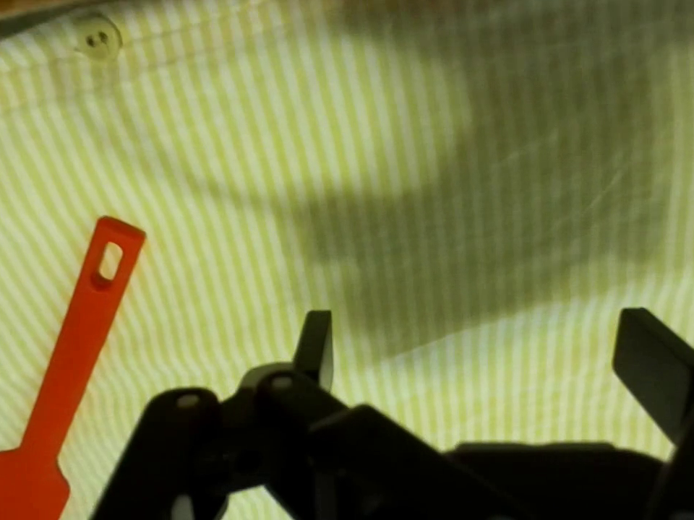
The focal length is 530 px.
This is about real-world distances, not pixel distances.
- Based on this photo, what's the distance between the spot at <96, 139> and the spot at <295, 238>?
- 9.1 centimetres.
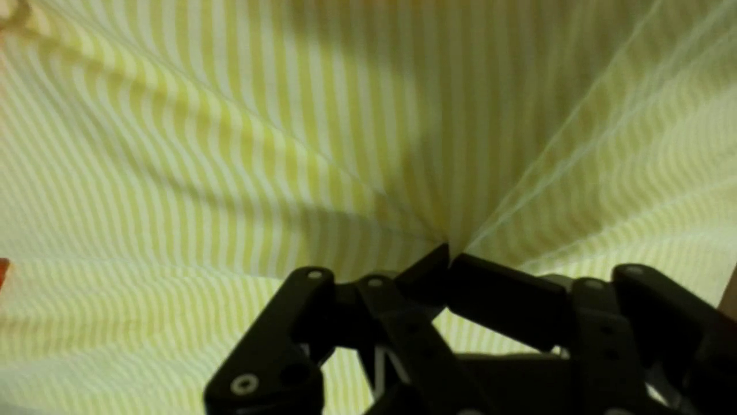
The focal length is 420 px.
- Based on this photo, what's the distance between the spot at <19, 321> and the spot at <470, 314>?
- 32.3 centimetres.
